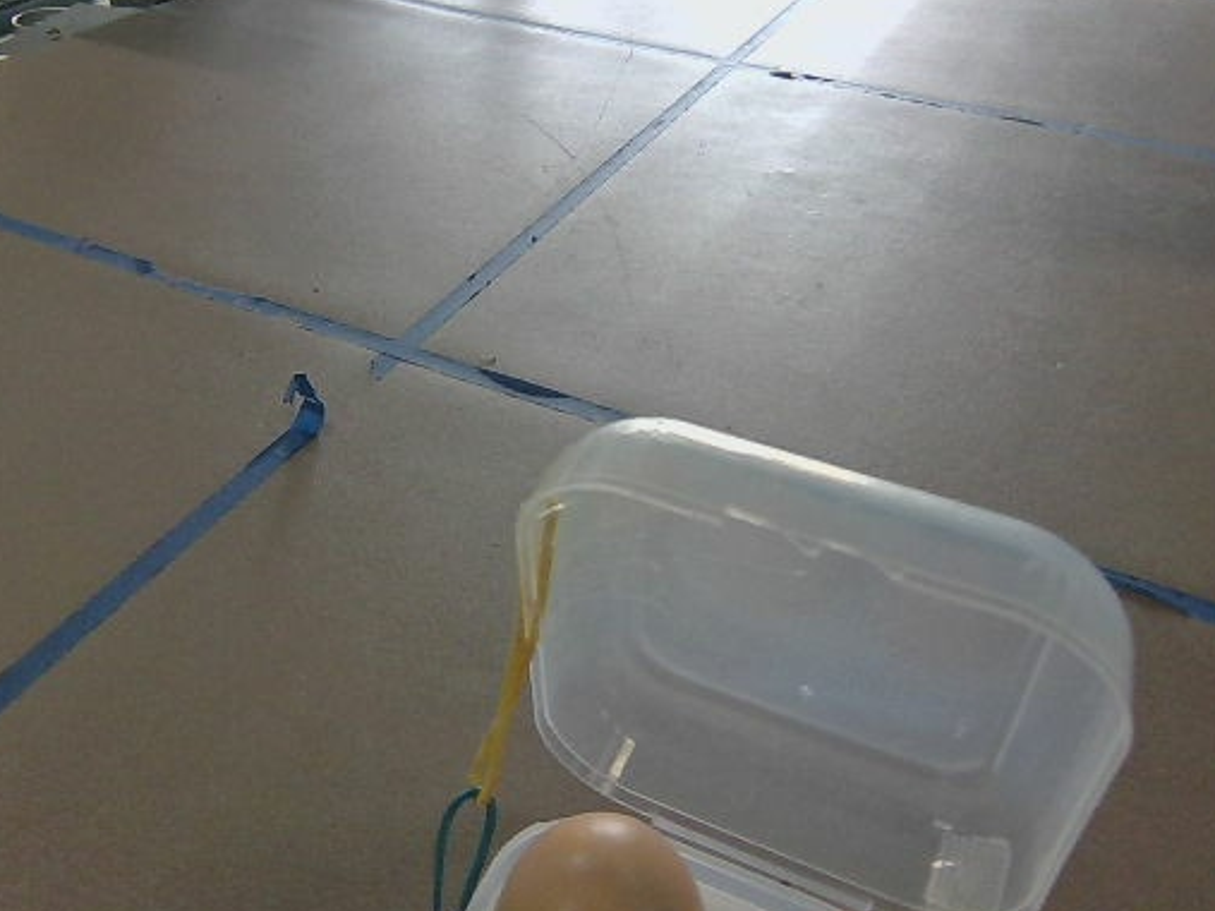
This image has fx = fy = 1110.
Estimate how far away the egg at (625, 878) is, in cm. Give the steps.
Actual span ≈ 3.4 cm
Opposite edges: (509, 878), (691, 878)
Apparent span = 691 − 509 = 182 px
Distance from the camera = focal length × actual span ÷ apparent span = 1110 × 3.4 ÷ 182 = 20.7 cm
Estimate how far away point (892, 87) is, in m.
0.727
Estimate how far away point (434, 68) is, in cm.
72.6
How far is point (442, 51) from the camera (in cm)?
75.3
